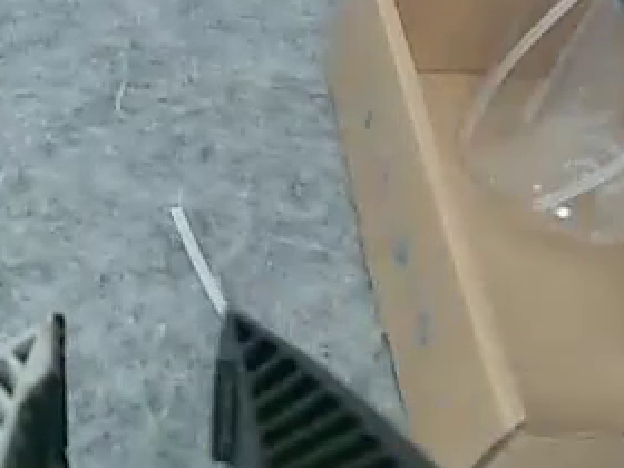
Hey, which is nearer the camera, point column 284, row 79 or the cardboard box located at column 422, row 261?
The cardboard box located at column 422, row 261
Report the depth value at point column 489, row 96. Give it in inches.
13.5 inches
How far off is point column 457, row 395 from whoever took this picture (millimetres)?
242 millimetres
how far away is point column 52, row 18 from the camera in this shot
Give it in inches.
13.2 inches
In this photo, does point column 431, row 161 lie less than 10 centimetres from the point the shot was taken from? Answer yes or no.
No
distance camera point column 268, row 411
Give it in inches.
4.5 inches
